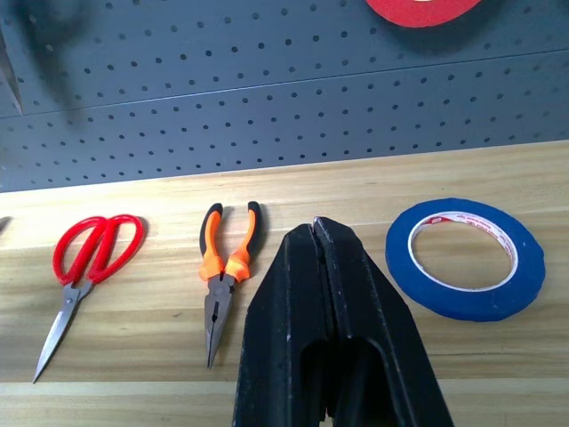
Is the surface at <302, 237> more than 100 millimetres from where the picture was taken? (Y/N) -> N
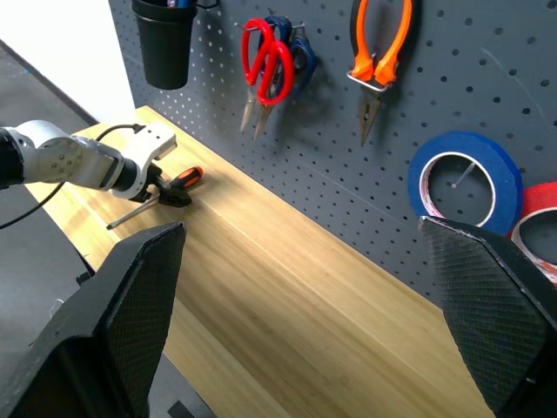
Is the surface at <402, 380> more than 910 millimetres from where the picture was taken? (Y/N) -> N
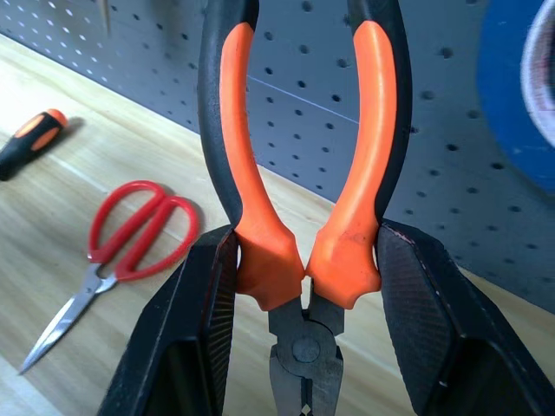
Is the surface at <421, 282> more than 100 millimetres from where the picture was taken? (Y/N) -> N
